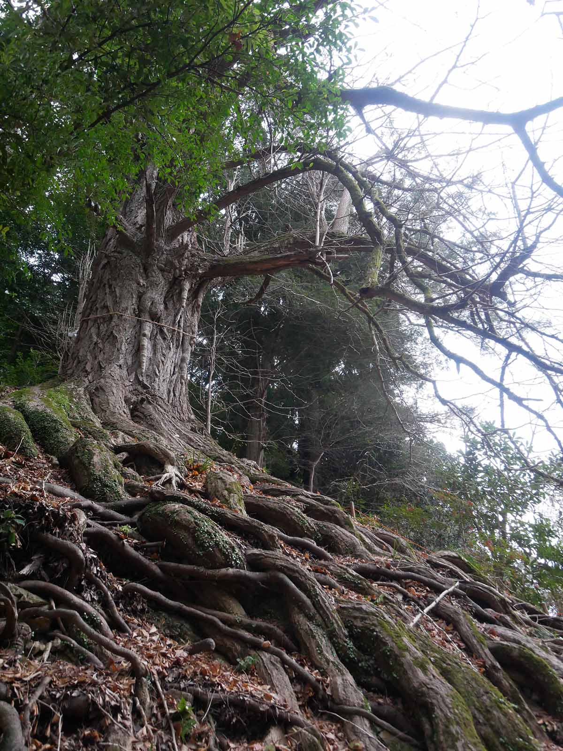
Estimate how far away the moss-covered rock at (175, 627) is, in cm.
291.2
